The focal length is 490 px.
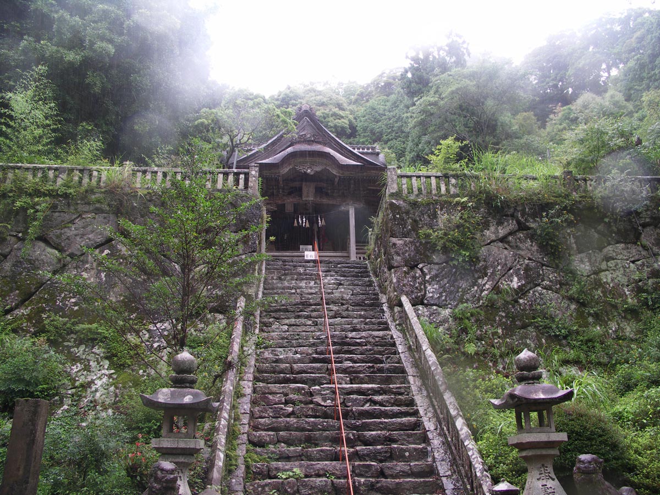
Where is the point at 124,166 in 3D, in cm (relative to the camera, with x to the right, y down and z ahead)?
(-511, -201, 1212)

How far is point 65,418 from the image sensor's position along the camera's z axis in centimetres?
716

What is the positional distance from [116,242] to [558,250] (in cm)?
1014

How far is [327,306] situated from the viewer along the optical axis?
34.8ft

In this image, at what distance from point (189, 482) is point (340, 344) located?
4094mm

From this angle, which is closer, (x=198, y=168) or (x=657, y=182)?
(x=198, y=168)

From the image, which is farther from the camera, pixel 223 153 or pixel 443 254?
pixel 223 153

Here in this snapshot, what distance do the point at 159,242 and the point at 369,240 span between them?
771cm

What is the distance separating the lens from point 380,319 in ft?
33.7

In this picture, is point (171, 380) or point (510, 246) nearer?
point (171, 380)

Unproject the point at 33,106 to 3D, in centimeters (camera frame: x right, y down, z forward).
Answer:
(-815, -386, 1338)

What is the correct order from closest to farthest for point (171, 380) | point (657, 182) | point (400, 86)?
point (171, 380)
point (657, 182)
point (400, 86)

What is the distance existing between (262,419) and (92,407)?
3.09 m

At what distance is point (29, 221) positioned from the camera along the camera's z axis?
436 inches

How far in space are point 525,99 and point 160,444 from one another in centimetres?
2280

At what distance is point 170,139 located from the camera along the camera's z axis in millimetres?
17719

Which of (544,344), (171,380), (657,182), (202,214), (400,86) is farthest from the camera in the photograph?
(400,86)

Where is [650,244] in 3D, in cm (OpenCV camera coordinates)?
(743, -7, 1129)

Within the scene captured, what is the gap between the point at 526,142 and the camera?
21.0 metres

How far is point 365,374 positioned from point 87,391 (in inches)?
188

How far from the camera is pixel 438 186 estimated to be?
1212 centimetres

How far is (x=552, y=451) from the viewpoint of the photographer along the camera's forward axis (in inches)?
202

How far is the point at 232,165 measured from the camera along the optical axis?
1895 cm
